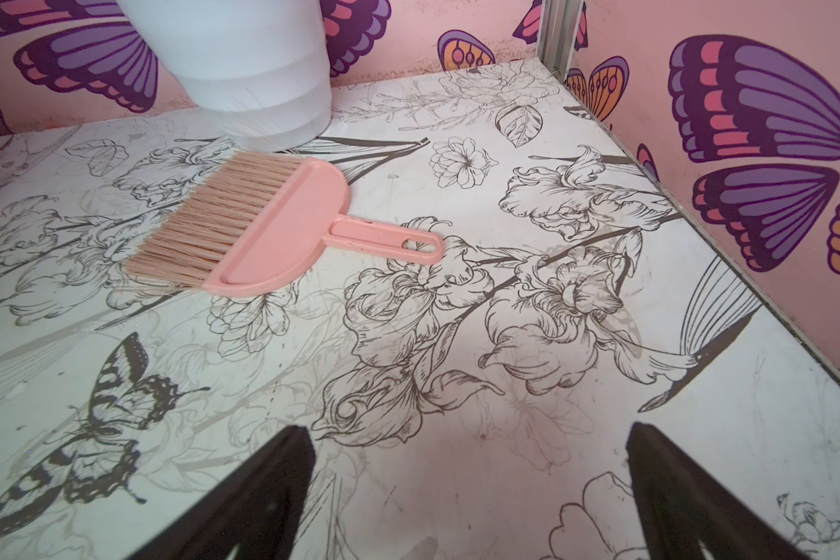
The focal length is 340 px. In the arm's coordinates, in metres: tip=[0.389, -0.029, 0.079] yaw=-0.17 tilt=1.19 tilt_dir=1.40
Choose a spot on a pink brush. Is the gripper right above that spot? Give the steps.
Pink brush: pixel (254, 227)
Where the gripper would land: (468, 493)
Error right in the picture ≈ -0.145 m
Error up in the picture ≈ 0.136 m
Picture right, in the arm's axes = (cos(yaw), sin(yaw)) = (cos(-0.17), sin(-0.17)) = (0.986, -0.169)
Picture up, in the arm's axes = (-sin(yaw), cos(yaw)) = (0.169, 0.986)
Move = error right × picture right + error up × picture up = -0.145 × (0.986, -0.169) + 0.136 × (0.169, 0.986) = (-0.120, 0.159) m
Target = tip + move = (0.389, -0.029) + (-0.120, 0.159) = (0.269, 0.130) m
Length of the move = √((-0.120)² + 0.159²) = 0.199 m
Lined up (within 0.02 m)? 0.199 ≥ 0.02, so no
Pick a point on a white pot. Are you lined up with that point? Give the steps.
White pot: pixel (238, 39)
Where the gripper would land: (468, 493)
Error right in the picture ≈ -0.151 m
Error up in the picture ≈ 0.213 m
Picture right, in the arm's axes = (cos(yaw), sin(yaw)) = (cos(-0.17), sin(-0.17)) = (0.986, -0.169)
Picture up, in the arm's axes = (-sin(yaw), cos(yaw)) = (0.169, 0.986)
Move = error right × picture right + error up × picture up = -0.151 × (0.986, -0.169) + 0.213 × (0.169, 0.986) = (-0.113, 0.236) m
Target = tip + move = (0.389, -0.029) + (-0.113, 0.236) = (0.276, 0.207) m
Length of the move = √((-0.113)² + 0.236²) = 0.262 m
Lined up (within 0.02 m)? 0.262 ≥ 0.02, so no
